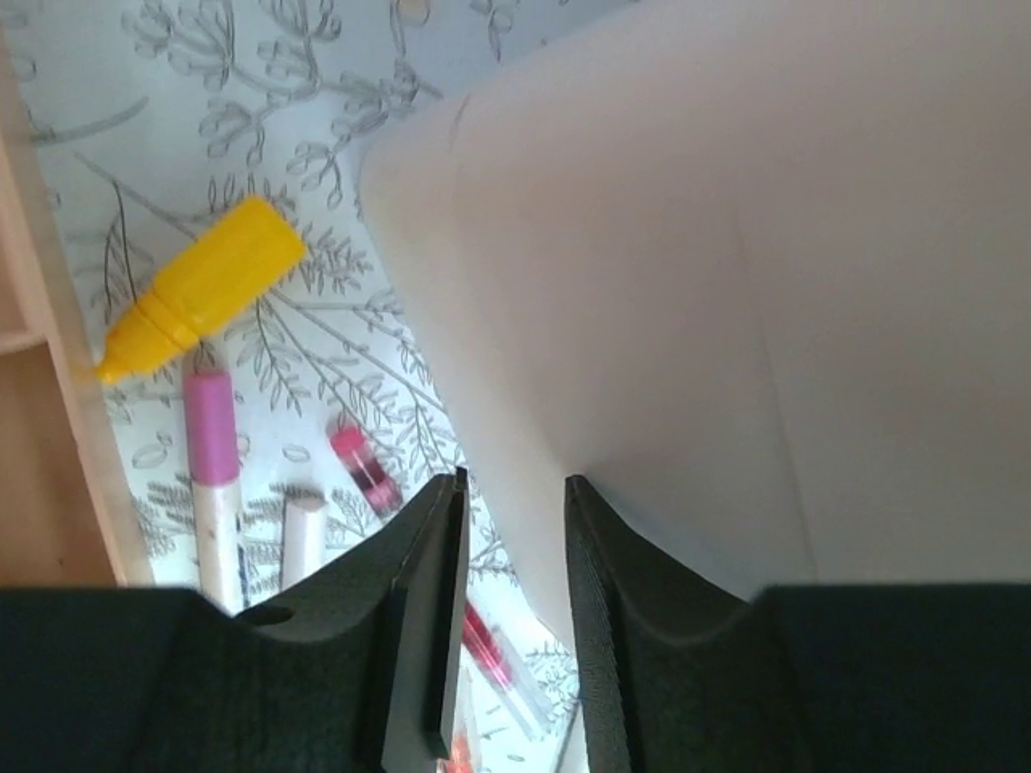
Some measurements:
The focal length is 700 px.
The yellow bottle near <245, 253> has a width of 20 mm.
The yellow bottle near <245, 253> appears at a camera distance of 176 mm.
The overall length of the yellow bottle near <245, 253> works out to 60 mm.
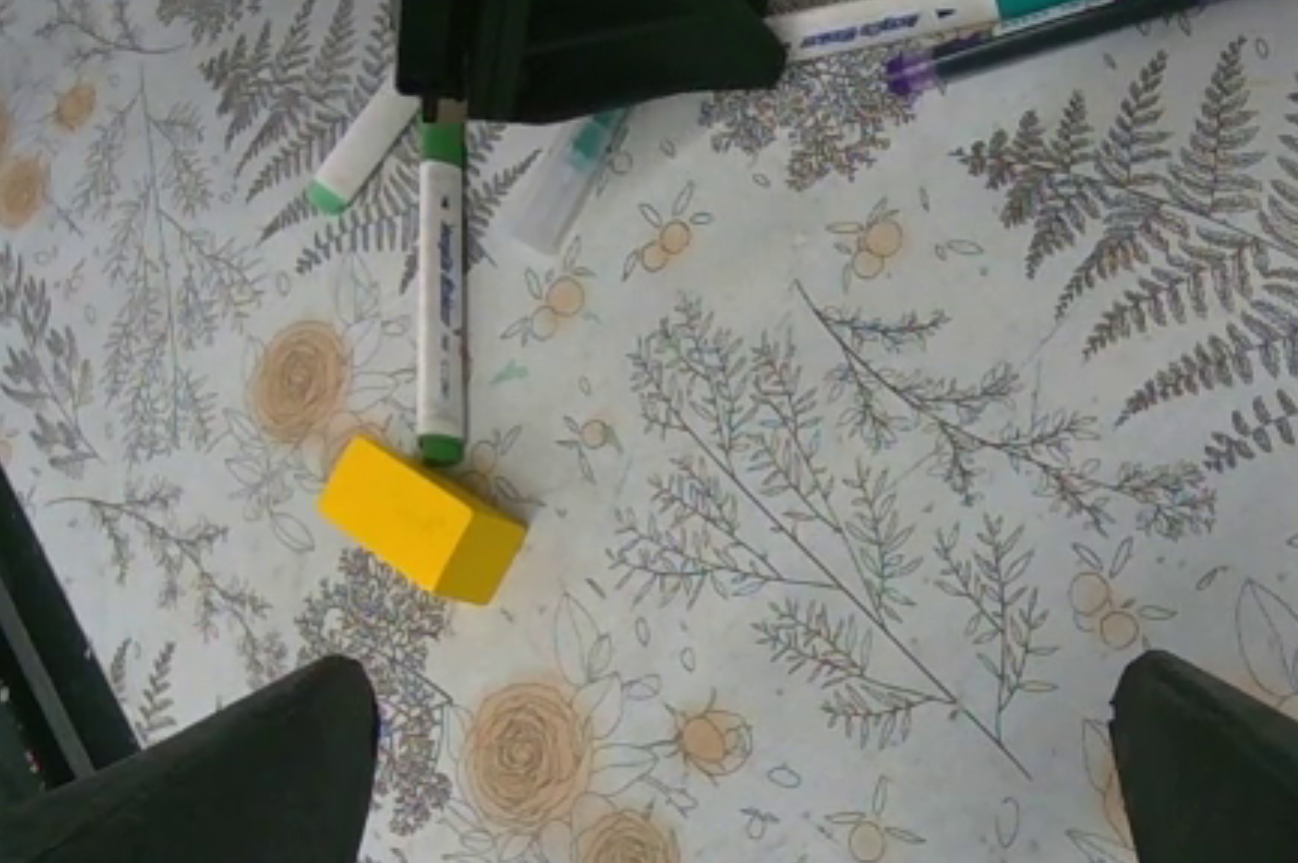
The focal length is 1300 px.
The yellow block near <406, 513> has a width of 26 mm.
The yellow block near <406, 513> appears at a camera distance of 347 mm.
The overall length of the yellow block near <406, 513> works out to 56 mm.
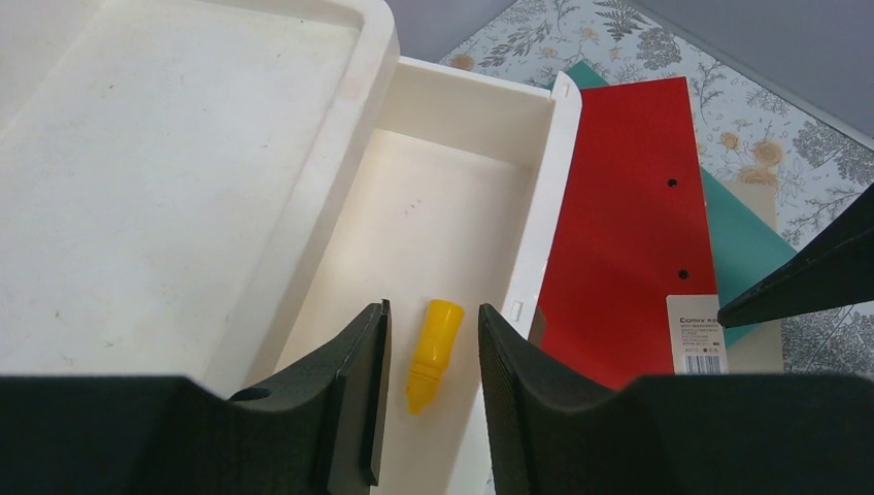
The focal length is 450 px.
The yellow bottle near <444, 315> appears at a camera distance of 243 mm.
